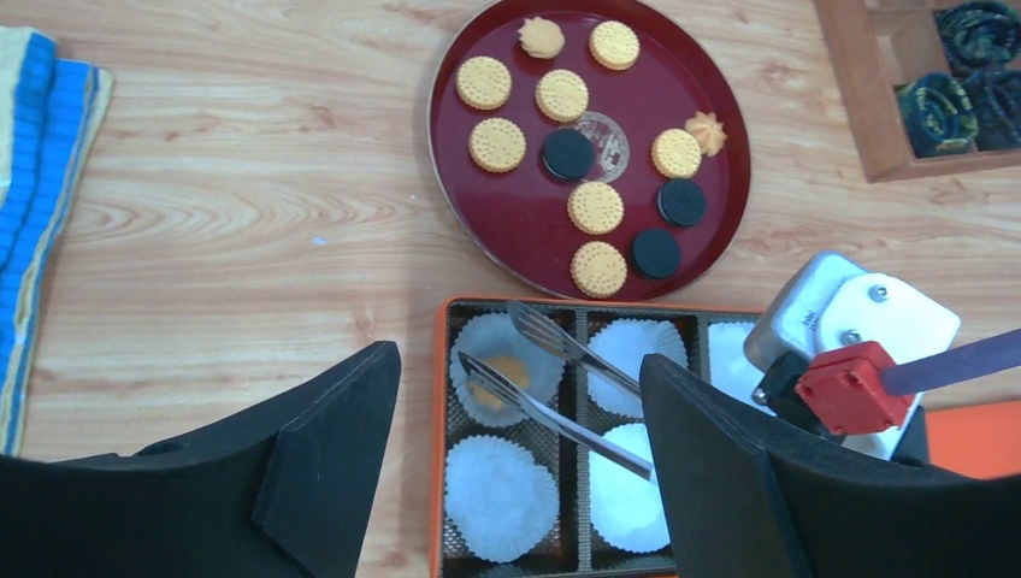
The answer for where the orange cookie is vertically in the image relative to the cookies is down.
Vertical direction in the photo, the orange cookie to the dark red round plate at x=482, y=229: up.
